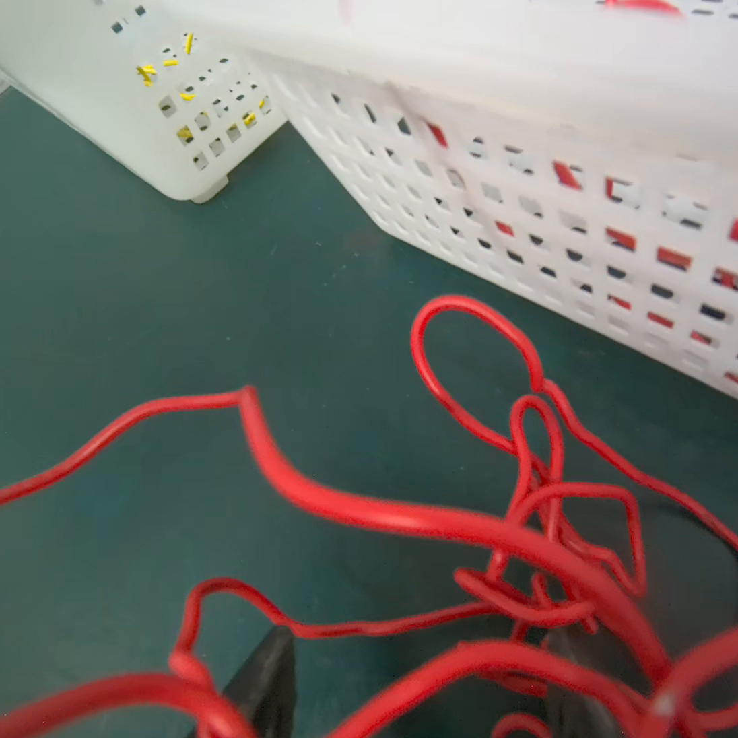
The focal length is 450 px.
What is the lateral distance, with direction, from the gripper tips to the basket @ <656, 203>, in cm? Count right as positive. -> +4.6
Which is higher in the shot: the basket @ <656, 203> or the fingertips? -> the basket @ <656, 203>
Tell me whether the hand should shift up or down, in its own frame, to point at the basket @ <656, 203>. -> up
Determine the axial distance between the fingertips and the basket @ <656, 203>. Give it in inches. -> 1.1
